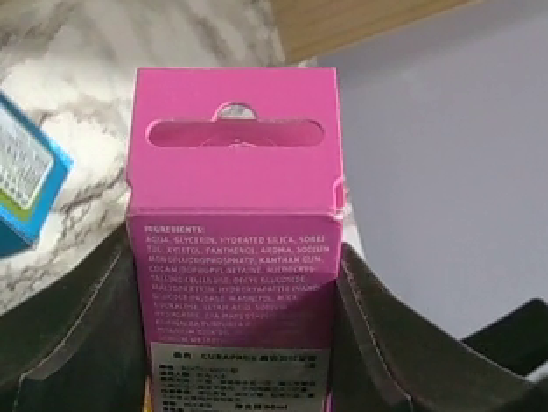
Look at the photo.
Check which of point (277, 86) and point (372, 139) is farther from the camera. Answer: Point (372, 139)
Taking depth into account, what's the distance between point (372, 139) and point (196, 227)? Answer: 25.3 in
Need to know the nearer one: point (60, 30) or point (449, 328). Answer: Point (60, 30)
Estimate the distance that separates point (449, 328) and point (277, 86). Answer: 25.7 in
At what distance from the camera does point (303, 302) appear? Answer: 5.0 in
